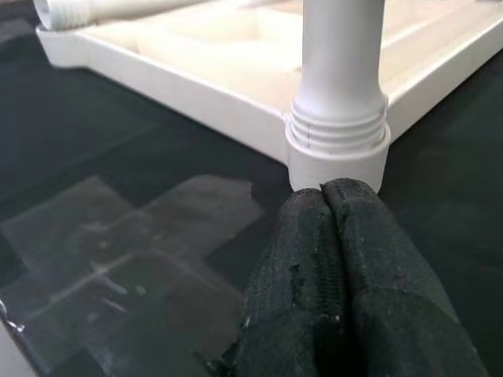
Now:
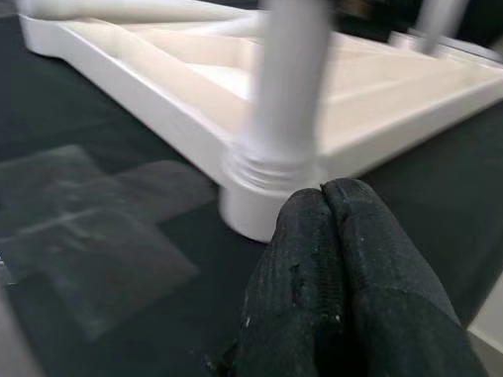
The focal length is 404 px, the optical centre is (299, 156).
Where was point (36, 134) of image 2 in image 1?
[57, 162]
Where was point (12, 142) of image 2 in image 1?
[36, 176]
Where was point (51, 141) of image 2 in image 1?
[74, 168]
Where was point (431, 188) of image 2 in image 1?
[473, 143]
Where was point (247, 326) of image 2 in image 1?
on the gripper
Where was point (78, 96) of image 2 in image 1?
[92, 114]
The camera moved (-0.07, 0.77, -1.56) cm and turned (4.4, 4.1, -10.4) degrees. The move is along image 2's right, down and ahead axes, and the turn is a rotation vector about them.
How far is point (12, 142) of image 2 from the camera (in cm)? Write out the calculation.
Same point in image 1: (36, 176)
Lens distortion: small
With the camera's turn undone = (36, 176) rotated by (-4.4, -4.1, 10.4) degrees = (-10, 156)
Shift in x = -10 - 12 = -22 px
Pixels from centre = -10 - 299 = -309 px
Depth = (focal length * move right - pixels from centre * move ahead) / shift = (404 * (-0.07) - (-309) * (-1.56)) / (-22) = (-28.28 - 482.04) / (-22) = -510.32 / (-22) = 23.2 cm
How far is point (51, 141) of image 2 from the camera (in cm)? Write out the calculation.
Same point in image 1: (74, 168)
Lens distortion: small
With the camera's turn undone = (74, 168) rotated by (-4.4, -4.1, 10.4) degrees = (33, 155)
Shift in x = 33 - 51 = -18 px
Pixels from centre = 33 - 299 = -266 px
Depth = (focal length * move right - pixels from centre * move ahead) / shift = (404 * (-0.07) - (-266) * (-1.56)) / (-18) = (-28.28 - 414.96) / (-18) = -443.24 / (-18) = 24.6 cm
